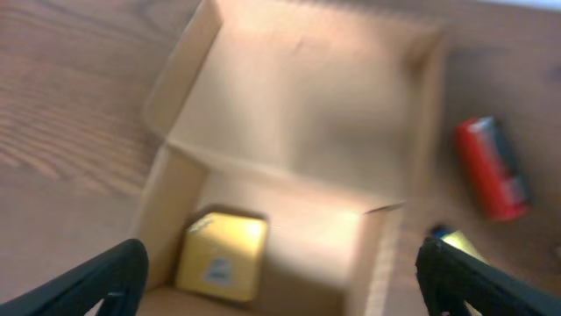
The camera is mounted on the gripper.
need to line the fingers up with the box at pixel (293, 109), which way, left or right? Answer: Right.
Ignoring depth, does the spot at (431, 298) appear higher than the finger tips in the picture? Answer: No.
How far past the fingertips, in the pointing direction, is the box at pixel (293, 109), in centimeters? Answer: About 16.6 centimeters.
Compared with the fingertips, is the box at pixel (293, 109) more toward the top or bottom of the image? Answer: Top.
